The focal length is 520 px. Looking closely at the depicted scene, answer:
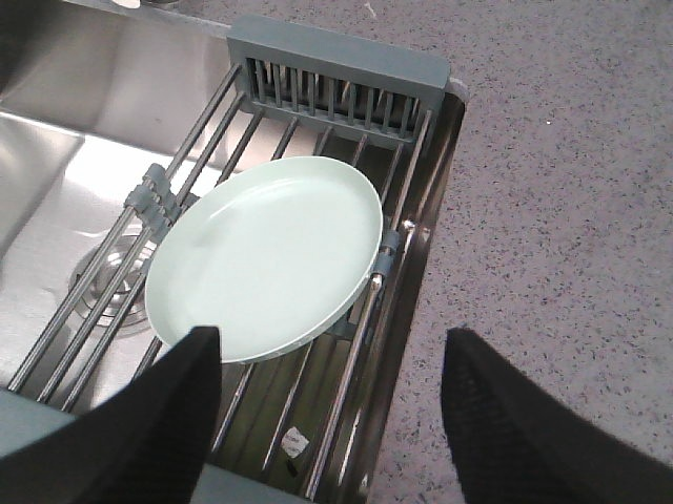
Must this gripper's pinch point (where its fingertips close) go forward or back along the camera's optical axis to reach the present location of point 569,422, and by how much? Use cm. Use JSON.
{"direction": "back", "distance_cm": 4.1}

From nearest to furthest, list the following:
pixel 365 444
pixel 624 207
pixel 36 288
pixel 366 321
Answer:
1. pixel 365 444
2. pixel 366 321
3. pixel 624 207
4. pixel 36 288

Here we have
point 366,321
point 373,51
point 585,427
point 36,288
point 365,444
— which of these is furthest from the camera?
point 36,288

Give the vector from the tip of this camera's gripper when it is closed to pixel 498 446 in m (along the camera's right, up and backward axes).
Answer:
(0.026, -0.004, 0.034)

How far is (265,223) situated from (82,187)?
1.108ft

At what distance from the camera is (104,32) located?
0.490m

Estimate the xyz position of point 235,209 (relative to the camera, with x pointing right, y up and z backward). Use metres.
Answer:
(-0.083, 0.025, -0.417)

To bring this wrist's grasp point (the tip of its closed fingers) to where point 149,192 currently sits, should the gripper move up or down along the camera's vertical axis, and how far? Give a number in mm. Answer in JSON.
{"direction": "up", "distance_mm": 64}

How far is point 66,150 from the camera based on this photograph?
0.631 meters

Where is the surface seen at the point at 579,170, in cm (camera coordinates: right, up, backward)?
(17.6, 5.1, -37.8)

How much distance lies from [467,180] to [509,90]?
0.109 metres

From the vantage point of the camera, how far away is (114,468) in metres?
0.064

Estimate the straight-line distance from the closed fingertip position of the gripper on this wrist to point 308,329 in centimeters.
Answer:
19.7

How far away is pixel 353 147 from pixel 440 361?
0.254m

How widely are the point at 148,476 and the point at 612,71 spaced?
1.597 feet

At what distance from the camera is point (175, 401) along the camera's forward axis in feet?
0.279

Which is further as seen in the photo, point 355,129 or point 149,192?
point 355,129

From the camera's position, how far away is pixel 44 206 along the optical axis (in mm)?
611

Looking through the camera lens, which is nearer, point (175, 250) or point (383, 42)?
point (175, 250)

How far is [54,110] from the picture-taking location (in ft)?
1.971

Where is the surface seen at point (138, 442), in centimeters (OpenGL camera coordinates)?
(-2.7, -2.7, -7.1)

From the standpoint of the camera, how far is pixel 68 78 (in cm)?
55.6

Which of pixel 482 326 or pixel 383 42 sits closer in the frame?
pixel 482 326

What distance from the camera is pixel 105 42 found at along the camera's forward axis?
19.67 inches

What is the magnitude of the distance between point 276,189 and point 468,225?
0.513 ft

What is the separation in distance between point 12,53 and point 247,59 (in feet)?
0.942

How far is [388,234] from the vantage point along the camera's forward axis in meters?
0.355
